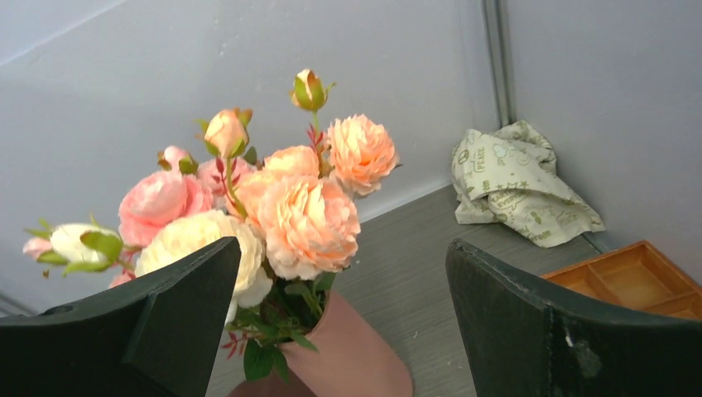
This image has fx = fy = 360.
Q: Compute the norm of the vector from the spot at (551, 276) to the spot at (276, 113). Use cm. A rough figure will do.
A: Best guess: 54 centimetres.
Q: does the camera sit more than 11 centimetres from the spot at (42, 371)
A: no
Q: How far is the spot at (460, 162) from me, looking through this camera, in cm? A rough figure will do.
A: It's about 69 centimetres away.
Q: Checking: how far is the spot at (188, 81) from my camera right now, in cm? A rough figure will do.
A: Its depth is about 61 centimetres.
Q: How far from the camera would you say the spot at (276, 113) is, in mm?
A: Depth: 674 millimetres.
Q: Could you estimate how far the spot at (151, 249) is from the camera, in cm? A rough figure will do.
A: Somewhere near 20 centimetres.
